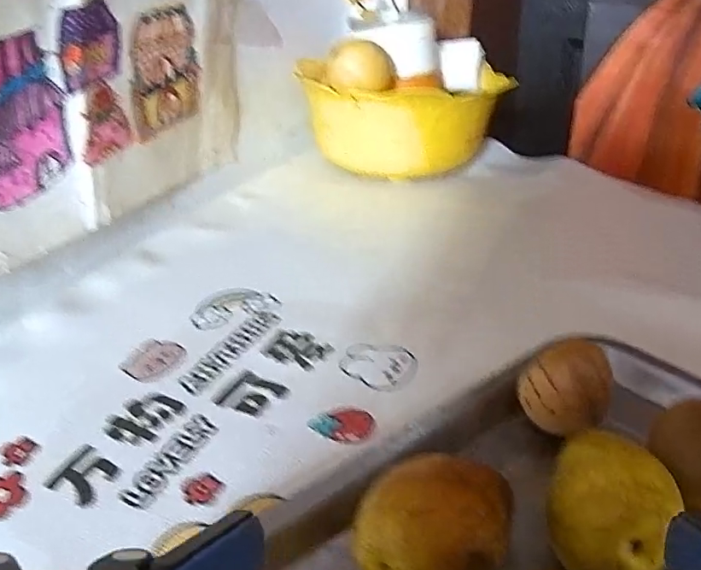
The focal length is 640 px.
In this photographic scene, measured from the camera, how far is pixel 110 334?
0.39 metres

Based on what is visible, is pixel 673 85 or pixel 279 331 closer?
pixel 279 331

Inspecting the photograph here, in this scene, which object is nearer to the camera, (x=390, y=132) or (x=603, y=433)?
(x=603, y=433)

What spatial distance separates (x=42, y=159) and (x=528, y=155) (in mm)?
719

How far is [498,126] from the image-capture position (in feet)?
3.03

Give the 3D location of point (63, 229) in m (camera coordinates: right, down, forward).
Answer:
(-0.207, -0.044, 0.421)

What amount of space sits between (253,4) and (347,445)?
1.462ft

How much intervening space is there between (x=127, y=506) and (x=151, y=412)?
0.07m

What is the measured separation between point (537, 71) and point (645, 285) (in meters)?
0.53

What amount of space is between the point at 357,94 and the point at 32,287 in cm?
30.6

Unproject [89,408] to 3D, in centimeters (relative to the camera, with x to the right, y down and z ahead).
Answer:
(-14.6, 6.3, 32.4)

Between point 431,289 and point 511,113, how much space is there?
573 mm

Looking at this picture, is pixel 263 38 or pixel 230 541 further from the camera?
pixel 263 38

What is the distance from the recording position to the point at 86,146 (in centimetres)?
42.2

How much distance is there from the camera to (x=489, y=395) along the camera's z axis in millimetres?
312

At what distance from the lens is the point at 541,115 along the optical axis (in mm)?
886

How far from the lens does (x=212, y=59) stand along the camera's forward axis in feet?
1.73

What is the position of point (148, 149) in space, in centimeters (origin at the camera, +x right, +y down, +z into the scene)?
(-16.3, -11.0, 48.2)

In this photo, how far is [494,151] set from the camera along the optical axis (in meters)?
0.69

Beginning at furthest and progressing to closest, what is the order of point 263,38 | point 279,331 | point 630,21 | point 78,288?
point 630,21 > point 263,38 > point 78,288 > point 279,331

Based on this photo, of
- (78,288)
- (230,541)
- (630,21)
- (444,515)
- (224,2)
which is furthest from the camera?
(630,21)

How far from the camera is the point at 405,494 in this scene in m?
0.21

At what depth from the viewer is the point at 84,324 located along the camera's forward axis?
39.6 centimetres
